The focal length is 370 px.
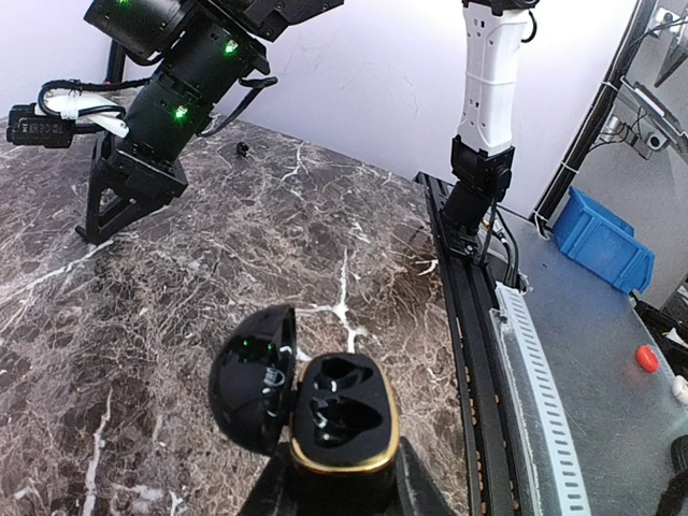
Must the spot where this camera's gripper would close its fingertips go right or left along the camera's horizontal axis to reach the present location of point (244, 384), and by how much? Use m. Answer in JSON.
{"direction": "left", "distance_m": 0.022}

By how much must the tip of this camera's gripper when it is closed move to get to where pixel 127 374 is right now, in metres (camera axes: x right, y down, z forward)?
(-0.134, 0.019, 0.108)

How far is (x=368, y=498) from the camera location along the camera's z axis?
0.202 ft

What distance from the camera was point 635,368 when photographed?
40.3cm

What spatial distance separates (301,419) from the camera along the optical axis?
2.81 inches

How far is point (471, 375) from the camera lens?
0.307 meters

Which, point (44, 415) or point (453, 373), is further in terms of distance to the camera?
point (453, 373)

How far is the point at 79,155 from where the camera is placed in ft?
1.238

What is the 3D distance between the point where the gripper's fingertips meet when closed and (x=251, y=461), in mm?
124

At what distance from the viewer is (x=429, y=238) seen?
496 mm

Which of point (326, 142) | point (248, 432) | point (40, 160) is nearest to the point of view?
point (248, 432)

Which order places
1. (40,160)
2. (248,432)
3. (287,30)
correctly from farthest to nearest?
(287,30), (40,160), (248,432)

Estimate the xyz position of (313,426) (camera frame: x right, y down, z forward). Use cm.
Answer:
(-0.4, 3.4, 7.0)

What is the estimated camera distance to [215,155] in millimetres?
488

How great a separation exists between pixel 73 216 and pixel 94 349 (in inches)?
6.43

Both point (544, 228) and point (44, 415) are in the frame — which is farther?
point (544, 228)

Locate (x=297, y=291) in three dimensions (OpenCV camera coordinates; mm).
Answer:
(-33, 28, 321)

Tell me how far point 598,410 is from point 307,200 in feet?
1.407

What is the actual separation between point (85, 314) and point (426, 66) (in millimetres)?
669

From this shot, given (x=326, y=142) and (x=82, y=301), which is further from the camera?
(x=326, y=142)

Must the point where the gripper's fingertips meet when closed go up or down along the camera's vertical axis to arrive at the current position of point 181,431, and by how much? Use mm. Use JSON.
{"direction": "down", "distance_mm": 46}

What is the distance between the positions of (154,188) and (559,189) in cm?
76.6

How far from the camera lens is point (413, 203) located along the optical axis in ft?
1.899

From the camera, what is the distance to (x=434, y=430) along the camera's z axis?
24.5 centimetres

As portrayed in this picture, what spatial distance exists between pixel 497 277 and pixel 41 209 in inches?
21.73

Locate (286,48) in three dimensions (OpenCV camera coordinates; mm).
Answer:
(-95, -407, 633)

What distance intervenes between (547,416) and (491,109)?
1.128ft
